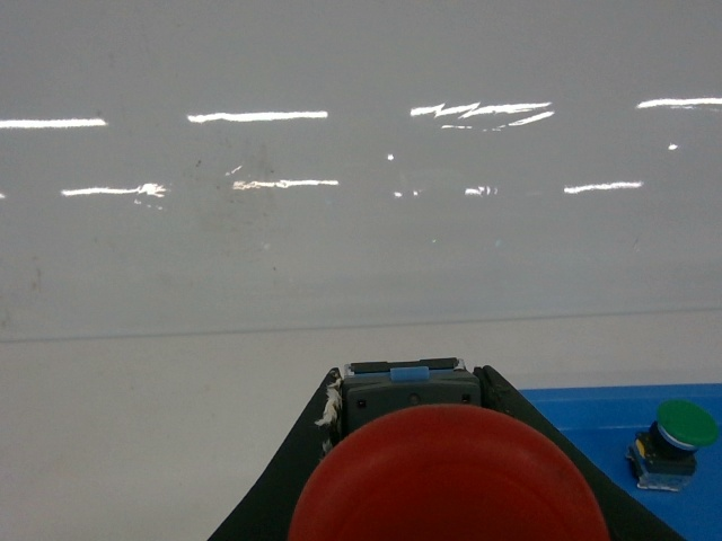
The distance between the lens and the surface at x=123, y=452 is 40 cm.
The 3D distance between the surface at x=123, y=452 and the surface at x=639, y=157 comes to 60 cm.
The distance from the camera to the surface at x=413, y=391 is 9 cm.
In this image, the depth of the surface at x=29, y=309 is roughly 52 cm.
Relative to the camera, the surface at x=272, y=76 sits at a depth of 45 cm.
